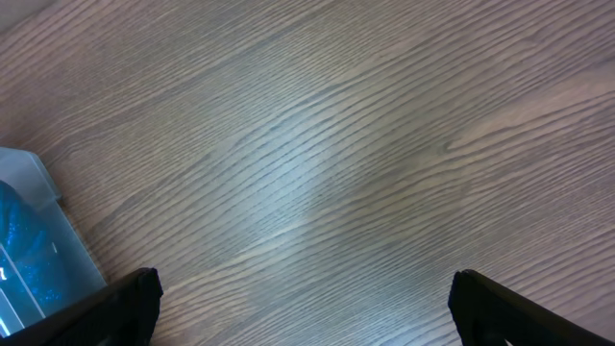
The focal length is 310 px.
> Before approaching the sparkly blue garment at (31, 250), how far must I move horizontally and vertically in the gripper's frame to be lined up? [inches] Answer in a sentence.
The alignment correction needed for the sparkly blue garment at (31, 250) in the end effector's frame is 11.2 inches to the left and 5.3 inches down.
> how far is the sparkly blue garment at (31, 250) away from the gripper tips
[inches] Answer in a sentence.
Distance from the claw tips to the sparkly blue garment is estimated at 14.3 inches.
